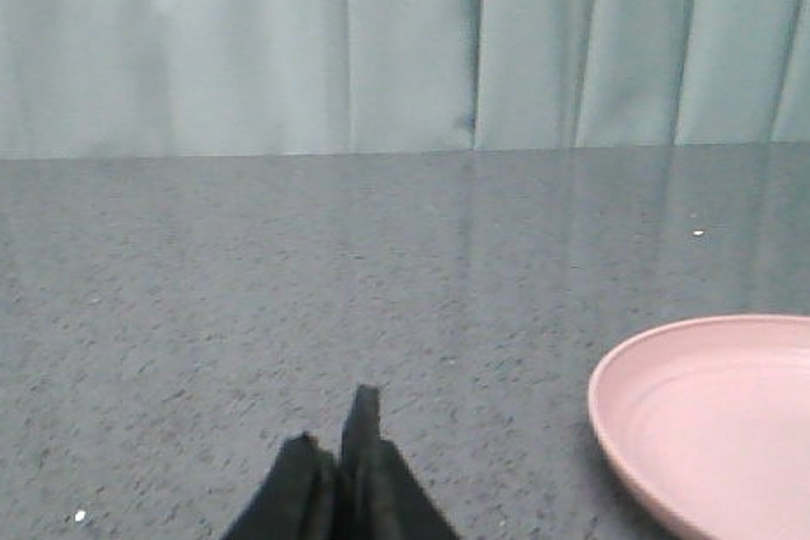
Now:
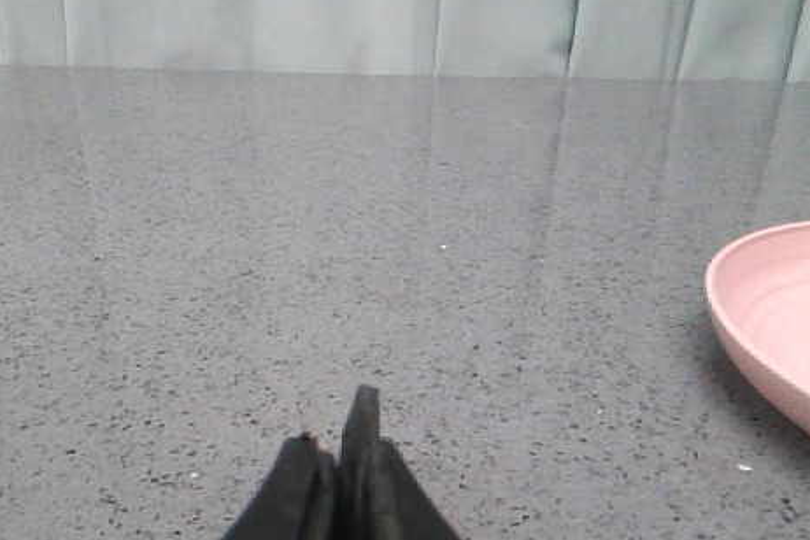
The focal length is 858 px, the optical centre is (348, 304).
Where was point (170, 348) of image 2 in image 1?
[110, 483]
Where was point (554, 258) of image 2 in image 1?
[463, 358]
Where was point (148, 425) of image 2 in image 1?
out of view
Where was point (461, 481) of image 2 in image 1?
out of view
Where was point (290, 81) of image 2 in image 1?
[213, 167]
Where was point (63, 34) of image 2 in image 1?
out of view
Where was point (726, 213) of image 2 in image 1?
[616, 298]
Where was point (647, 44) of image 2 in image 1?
[546, 118]
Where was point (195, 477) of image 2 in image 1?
out of view
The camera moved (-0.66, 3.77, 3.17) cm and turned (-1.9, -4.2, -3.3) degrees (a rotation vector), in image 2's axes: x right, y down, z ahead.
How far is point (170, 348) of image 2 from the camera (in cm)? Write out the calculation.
In image 1: (110, 483)
Lens distortion: small
With the camera's turn undone = (110, 483) rotated by (1.9, 4.2, 3.3) degrees = (169, 439)
Disparity in y = 439 - 348 = 91 px
Pixels from centre = 439 - 304 = 135 px
Depth = (focal length · move down - pixels from centre · move ahead) / disparity = (858 · 3.77 - 135 · 3.17) / 91 = (3234.66 - 427.95) / 91 = 2806.71 / 91 = 30.8 cm
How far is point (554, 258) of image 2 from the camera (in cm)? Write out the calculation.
In image 1: (463, 358)
Lens distortion: small
With the camera's turn undone = (463, 358) rotated by (1.9, 4.2, 3.3) degrees = (525, 338)
Disparity in y = 338 - 258 = 80 px
Pixels from centre = 338 - 304 = 34 px
Depth = (focal length · move down - pixels from centre · move ahead) / disparity = (858 · 3.77 - 34 · 3.17) / 80 = (3234.66 - 107.78) / 80 = 3126.88 / 80 = 39.1 cm
